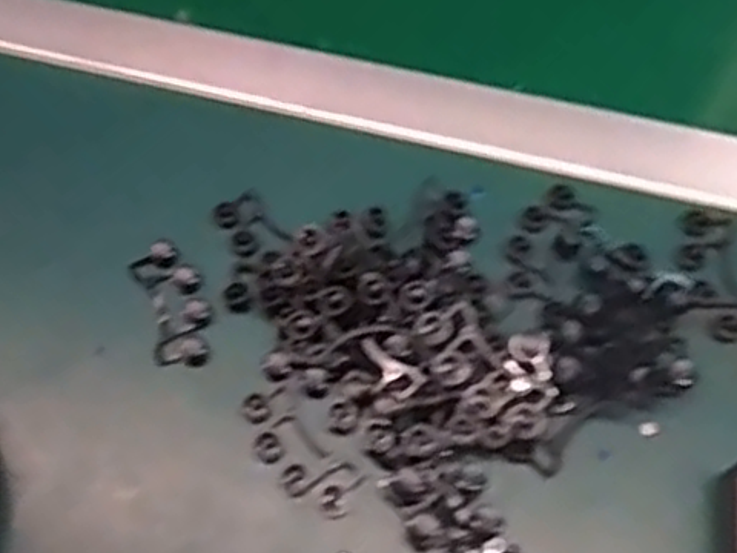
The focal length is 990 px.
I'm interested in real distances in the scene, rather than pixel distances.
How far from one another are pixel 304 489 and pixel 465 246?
131 mm

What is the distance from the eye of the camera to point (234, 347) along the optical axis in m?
0.43

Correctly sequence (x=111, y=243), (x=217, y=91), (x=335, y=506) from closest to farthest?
(x=335, y=506), (x=111, y=243), (x=217, y=91)

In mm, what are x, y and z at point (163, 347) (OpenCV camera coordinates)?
(-90, 31, 432)

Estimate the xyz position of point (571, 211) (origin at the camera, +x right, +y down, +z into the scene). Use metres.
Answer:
(0.093, -0.031, 0.469)

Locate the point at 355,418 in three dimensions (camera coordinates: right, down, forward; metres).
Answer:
(-0.006, 0.058, 0.416)

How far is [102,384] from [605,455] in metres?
0.21

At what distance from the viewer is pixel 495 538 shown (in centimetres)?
39.9

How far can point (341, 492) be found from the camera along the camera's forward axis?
40.9 centimetres

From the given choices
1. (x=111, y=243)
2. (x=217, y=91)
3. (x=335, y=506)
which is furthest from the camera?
(x=217, y=91)

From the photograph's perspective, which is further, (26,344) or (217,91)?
(217,91)

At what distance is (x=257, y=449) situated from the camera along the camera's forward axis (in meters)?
0.42

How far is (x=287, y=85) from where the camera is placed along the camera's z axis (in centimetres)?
50.2

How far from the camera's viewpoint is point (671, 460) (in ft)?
1.39

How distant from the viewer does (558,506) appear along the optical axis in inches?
16.19

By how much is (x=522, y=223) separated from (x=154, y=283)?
0.17 m

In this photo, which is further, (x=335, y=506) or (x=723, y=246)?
(x=723, y=246)

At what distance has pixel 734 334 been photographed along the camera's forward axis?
44.2cm

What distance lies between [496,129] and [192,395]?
7.86 inches

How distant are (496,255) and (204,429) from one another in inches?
5.96

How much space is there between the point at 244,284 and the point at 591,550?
7.00 inches

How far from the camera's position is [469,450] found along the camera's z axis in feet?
1.34
